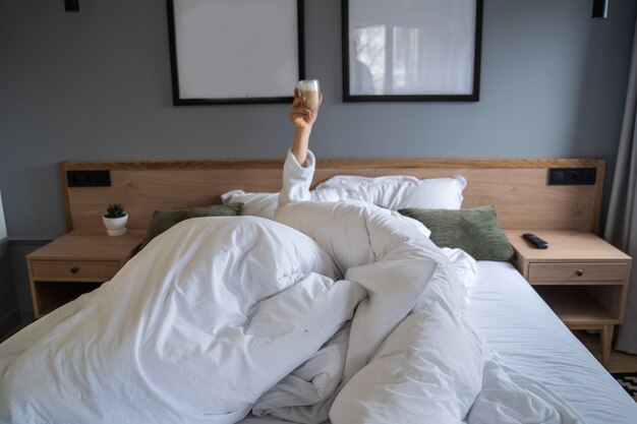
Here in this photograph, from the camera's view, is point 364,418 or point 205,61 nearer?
point 364,418

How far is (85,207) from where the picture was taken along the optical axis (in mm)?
2701

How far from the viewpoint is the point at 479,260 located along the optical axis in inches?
86.2

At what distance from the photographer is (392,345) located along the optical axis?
1.10 m

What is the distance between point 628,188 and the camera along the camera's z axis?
7.84 ft

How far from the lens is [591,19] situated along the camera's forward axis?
2.38 m

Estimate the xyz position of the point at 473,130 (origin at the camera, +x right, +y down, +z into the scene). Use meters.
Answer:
(0.77, -0.40, 2.53)

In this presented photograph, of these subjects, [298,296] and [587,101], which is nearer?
[298,296]

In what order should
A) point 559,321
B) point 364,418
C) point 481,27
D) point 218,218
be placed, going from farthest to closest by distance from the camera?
point 481,27 → point 559,321 → point 218,218 → point 364,418

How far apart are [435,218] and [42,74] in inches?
81.6

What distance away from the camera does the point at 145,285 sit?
1249mm

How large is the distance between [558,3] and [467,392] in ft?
6.72

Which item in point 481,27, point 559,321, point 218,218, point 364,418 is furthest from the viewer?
point 481,27

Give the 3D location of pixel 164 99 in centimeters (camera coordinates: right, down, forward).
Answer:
(-78, -57, 260)

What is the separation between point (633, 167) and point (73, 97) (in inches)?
107

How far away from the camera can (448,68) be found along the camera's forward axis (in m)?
2.46

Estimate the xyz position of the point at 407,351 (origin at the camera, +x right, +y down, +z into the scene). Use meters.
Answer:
(0.18, 0.29, 1.05)

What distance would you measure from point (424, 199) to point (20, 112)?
6.88ft

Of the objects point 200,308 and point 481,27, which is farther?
point 481,27

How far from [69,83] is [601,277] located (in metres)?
2.67

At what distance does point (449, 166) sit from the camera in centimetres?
254

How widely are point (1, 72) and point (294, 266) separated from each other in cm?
218

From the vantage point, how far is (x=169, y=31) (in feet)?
8.18
